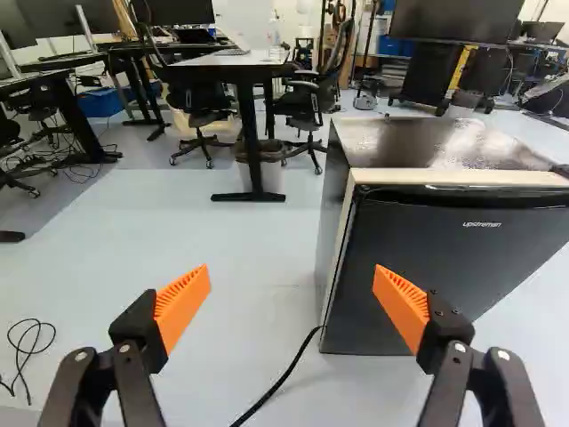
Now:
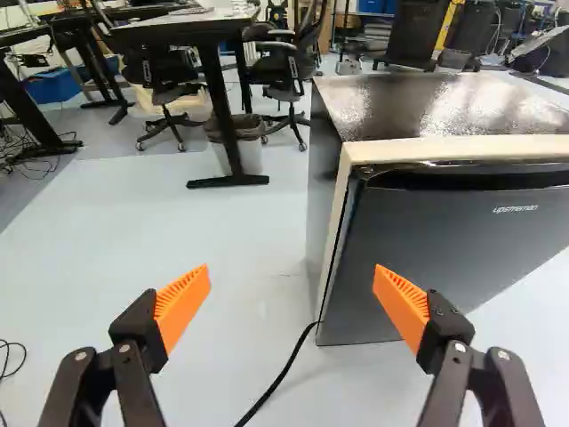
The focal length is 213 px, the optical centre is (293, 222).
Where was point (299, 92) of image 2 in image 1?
[318, 124]
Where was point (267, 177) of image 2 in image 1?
[284, 196]
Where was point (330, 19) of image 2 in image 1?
[350, 59]
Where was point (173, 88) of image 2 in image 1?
[208, 114]
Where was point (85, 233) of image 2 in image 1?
[118, 233]
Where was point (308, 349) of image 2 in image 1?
[312, 355]
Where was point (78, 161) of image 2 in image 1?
[117, 170]
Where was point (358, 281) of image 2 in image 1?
[361, 283]
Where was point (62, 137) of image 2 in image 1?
[105, 148]
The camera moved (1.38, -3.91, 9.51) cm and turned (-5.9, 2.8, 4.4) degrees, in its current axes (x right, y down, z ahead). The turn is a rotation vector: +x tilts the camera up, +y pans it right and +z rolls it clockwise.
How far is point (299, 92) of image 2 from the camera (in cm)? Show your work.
Match in image 1: (318, 124)
Lens distortion: small
Corrected for the turn = (318, 124) rotated by (5.9, -2.8, -4.4) degrees = (300, 95)
Shift in y = 95 - 92 = 3 px, too small to triangulate
Estimated depth ≈ 151.9 cm
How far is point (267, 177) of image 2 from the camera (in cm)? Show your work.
Match in image 1: (284, 196)
Lens distortion: small
Corrected for the turn = (284, 196) rotated by (5.9, -2.8, -4.4) degrees = (270, 174)
Shift in x = 270 - 267 = 3 px, too small to triangulate
Estimated depth ≈ 146.5 cm
